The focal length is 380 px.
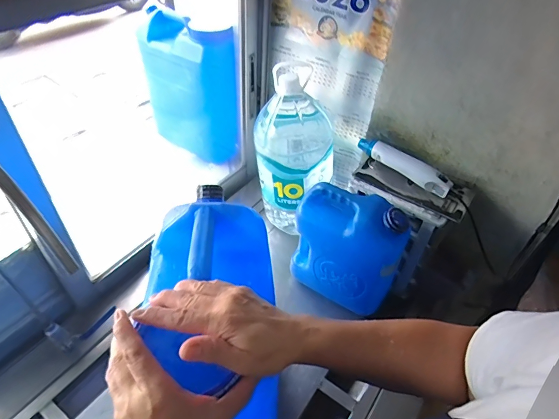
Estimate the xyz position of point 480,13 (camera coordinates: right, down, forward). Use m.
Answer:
(0.348, -0.340, 0.661)

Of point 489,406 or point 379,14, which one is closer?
point 489,406

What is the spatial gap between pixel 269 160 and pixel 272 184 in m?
0.077

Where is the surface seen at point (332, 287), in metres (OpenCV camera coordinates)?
(0.117, 0.171, 0.835)

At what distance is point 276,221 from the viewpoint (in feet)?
3.412

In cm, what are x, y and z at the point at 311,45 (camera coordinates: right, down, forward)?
(7.6, -38.6, 89.9)

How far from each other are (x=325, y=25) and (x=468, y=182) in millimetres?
470

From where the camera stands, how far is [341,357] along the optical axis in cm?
36.0

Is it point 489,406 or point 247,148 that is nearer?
point 489,406

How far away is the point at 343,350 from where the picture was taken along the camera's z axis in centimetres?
36.3

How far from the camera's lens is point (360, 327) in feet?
1.262

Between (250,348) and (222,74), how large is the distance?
0.916m

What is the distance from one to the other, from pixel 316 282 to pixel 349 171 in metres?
0.348

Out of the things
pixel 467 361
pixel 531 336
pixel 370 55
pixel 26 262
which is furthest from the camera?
pixel 370 55

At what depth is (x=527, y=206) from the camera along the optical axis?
788mm

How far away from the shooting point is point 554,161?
0.718m

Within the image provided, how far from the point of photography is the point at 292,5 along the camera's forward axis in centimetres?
87.5

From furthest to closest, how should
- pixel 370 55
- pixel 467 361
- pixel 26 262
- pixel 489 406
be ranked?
pixel 370 55
pixel 26 262
pixel 467 361
pixel 489 406

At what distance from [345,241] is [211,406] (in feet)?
1.583

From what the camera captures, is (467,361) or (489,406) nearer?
(489,406)

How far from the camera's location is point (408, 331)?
1.305ft

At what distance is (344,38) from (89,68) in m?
2.268

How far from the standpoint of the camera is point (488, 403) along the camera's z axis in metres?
0.266
